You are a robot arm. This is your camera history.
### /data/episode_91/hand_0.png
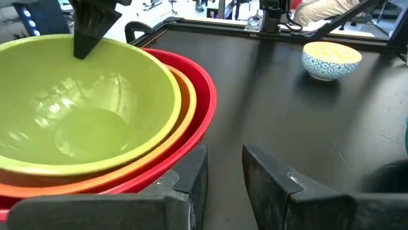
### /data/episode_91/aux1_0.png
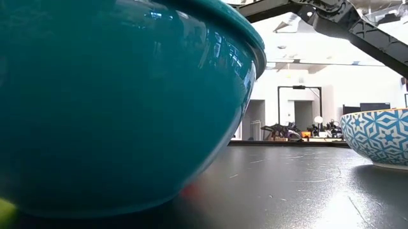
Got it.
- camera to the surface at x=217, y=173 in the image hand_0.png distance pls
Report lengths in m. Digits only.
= 0.271
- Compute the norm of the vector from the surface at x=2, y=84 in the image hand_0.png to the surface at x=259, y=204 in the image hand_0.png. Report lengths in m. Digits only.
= 0.261
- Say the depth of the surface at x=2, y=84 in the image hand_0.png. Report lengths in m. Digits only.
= 0.202
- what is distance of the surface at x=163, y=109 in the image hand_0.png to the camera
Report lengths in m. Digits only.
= 0.236
